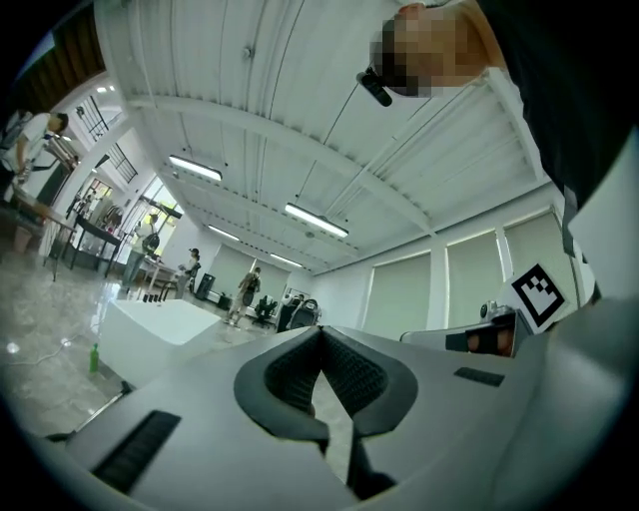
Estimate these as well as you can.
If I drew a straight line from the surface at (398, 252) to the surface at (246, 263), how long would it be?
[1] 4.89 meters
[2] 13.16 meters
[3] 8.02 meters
1
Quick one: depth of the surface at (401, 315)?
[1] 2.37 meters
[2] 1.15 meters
1
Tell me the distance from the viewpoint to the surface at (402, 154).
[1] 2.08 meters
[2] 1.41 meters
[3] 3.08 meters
2
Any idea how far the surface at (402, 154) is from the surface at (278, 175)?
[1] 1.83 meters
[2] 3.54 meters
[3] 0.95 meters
1
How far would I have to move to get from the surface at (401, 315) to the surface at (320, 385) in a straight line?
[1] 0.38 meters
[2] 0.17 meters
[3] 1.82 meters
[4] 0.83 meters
3
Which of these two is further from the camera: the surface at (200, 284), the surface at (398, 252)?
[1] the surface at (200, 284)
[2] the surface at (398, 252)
1
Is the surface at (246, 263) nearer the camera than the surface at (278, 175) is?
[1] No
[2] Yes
1
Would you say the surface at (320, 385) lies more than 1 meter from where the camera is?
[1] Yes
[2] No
1
